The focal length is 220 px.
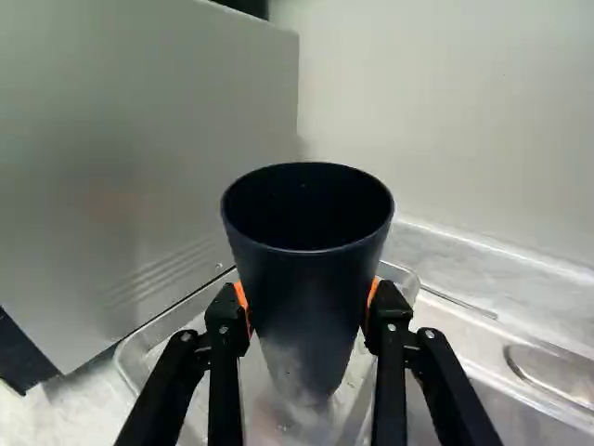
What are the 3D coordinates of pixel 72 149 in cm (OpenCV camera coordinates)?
(-16.2, -5.8, 15.0)

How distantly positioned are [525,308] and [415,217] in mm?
188

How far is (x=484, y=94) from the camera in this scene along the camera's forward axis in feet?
0.858

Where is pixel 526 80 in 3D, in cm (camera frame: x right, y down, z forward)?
(24.5, -16.8, 23.6)

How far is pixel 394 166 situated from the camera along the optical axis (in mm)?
350

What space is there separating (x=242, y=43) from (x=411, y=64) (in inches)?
8.47

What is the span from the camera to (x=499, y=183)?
0.939ft

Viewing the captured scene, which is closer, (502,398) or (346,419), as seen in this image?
(346,419)

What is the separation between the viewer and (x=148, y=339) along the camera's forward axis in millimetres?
244

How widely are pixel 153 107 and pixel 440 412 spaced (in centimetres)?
27.3

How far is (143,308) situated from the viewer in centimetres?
23.4

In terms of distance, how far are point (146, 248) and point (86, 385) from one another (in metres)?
0.149

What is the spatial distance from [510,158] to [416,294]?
0.207 meters

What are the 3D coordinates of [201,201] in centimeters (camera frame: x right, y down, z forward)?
(-11.6, -3.5, 24.9)

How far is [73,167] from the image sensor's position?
154 mm

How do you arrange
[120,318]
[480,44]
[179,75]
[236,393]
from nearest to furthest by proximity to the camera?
1. [236,393]
2. [179,75]
3. [120,318]
4. [480,44]

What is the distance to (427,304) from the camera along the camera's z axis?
0.327 m

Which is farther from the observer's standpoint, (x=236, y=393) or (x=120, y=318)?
(x=120, y=318)

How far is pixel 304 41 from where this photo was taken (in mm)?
349

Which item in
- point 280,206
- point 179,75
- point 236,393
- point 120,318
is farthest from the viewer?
point 120,318

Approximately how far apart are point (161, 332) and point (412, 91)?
0.441 metres

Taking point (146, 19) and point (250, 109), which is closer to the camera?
point (146, 19)

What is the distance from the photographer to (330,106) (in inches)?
14.49
